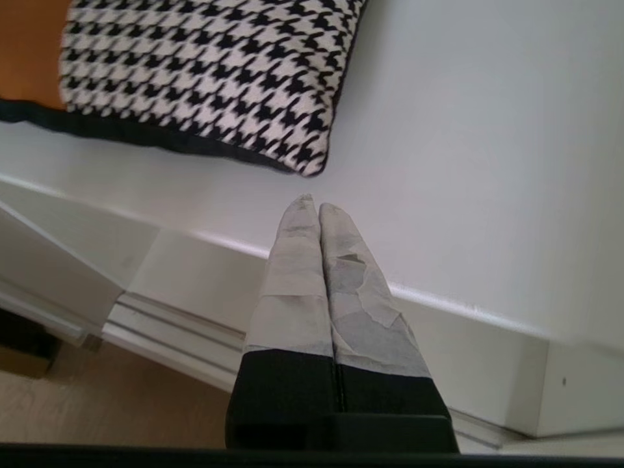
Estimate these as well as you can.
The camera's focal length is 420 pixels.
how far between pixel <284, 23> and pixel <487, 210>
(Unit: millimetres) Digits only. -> 197
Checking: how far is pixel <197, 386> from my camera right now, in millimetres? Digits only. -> 817
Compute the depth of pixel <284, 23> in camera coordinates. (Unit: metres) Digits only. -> 0.289
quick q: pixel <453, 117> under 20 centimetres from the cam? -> nope
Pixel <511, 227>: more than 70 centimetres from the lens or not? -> nope
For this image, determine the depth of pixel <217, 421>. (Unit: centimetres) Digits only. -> 78.6
